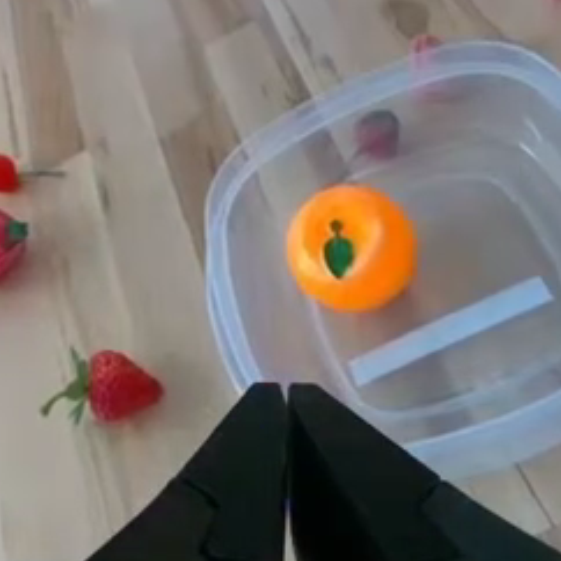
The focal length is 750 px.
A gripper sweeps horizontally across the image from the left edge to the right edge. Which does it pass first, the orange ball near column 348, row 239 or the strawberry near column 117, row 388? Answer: the strawberry
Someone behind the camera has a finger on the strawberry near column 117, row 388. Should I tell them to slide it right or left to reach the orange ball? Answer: right
